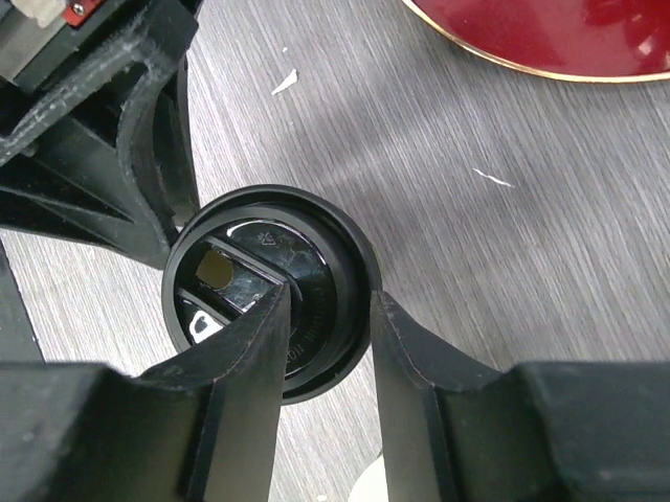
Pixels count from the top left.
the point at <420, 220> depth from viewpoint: 0.255 meters.
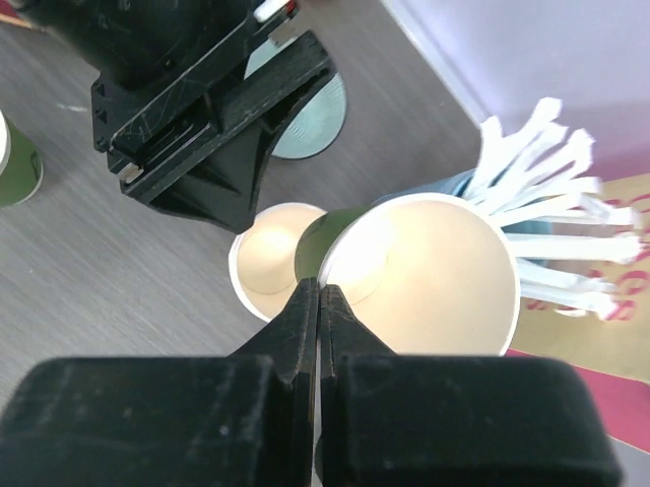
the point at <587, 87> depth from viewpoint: 0.399 meters.
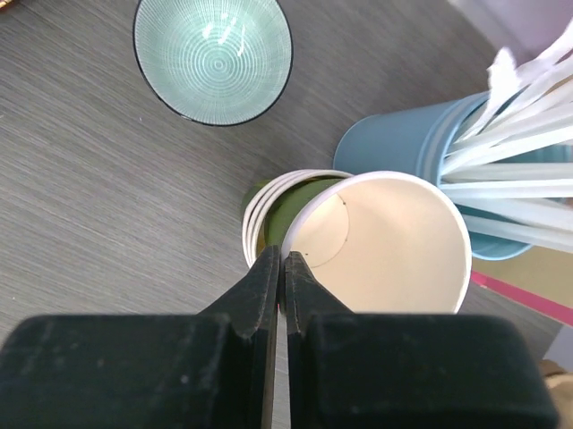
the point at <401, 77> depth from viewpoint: 0.350 meters.
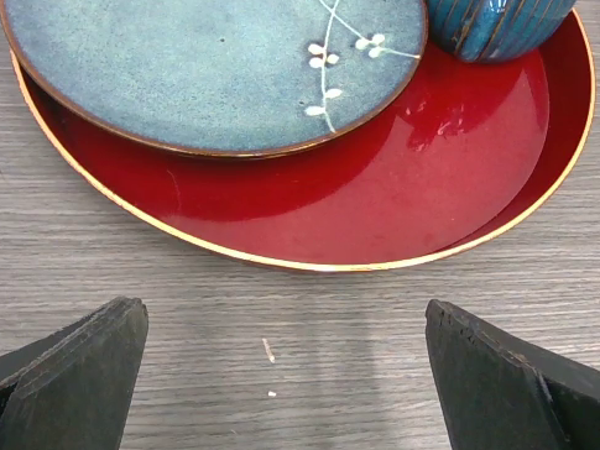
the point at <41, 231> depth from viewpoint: 0.212 meters.
